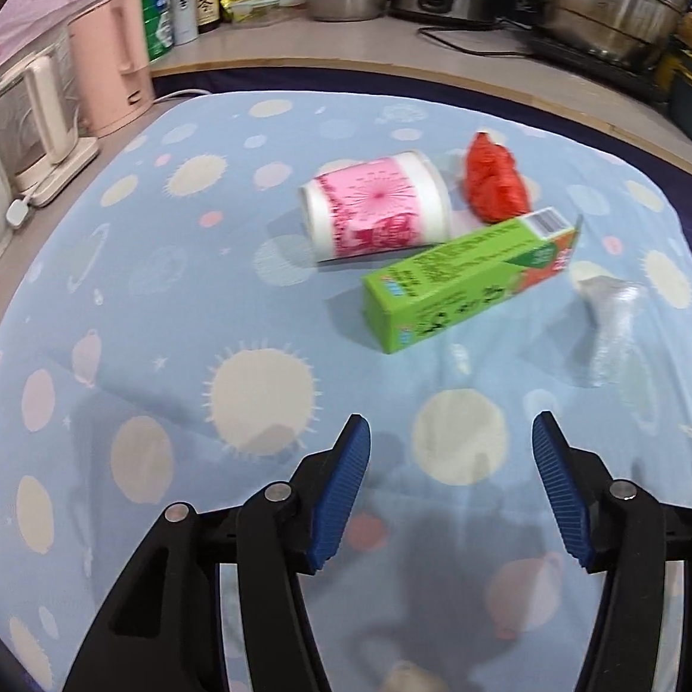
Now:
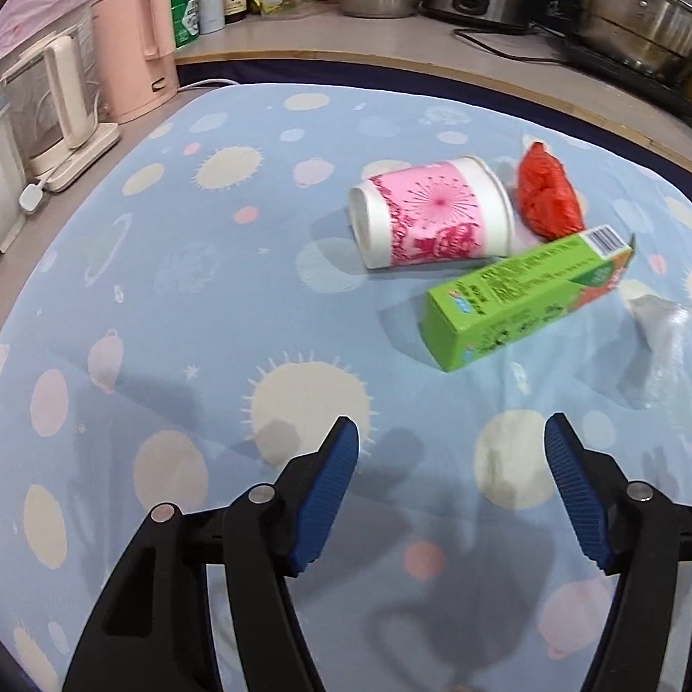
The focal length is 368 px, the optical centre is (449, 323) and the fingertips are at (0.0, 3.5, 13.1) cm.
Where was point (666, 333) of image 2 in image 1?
[611, 310]
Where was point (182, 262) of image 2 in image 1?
[153, 265]
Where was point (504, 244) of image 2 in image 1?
[442, 231]
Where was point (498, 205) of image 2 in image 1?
[435, 194]
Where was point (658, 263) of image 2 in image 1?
[613, 245]
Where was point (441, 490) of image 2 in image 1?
[382, 466]
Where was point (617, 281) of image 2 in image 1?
[565, 262]
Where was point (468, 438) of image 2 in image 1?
[408, 416]
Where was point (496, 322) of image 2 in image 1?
[429, 304]
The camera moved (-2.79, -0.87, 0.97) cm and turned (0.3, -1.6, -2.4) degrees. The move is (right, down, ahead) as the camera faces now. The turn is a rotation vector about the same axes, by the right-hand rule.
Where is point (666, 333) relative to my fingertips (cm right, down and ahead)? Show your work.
Match in image 1: (611, 310)
Lens distortion: too large to triangulate
Depth ≈ 21.2 cm
Right of the camera ≈ 14.3 cm
Down from the camera ≈ 0.6 cm
From the fingertips = (right, down, depth) − fingertips = (14.3, 0.6, 21.2) − (0.0, 3.5, 13.1) = (14.3, -2.9, 8.1) cm
Between the fingers? no
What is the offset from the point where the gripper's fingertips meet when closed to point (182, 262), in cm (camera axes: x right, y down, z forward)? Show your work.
Match in image 1: (153, 265)
Lens distortion: too large to triangulate
Depth ≈ 19.7 cm
Right of the camera ≈ -17.9 cm
Down from the camera ≈ -4.1 cm
From the fingertips = (right, down, depth) − fingertips = (-17.9, -4.1, 19.7) − (0.0, 3.5, 13.1) = (-17.9, -7.6, 6.6) cm
Between the fingers? no
